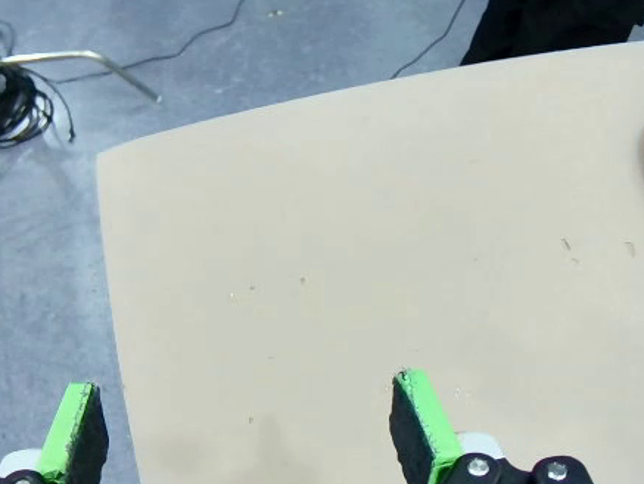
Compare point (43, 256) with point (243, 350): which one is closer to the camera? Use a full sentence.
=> Looking at point (43, 256) and point (243, 350), the camera sits closer to point (243, 350).
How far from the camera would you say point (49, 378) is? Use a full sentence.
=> Seen from the camera, point (49, 378) lies at a depth of 121.4 centimeters.
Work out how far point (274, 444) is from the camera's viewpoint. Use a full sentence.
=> In this image, the depth of point (274, 444) is roughly 31.3 centimeters.
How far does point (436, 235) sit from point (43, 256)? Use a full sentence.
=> A straight line from point (43, 256) to point (436, 235) would be 129.2 centimeters long.
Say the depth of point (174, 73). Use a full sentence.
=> In this image, the depth of point (174, 73) is roughly 154.7 centimeters.
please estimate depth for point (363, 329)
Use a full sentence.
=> In this image, the depth of point (363, 329) is roughly 34.1 centimeters.
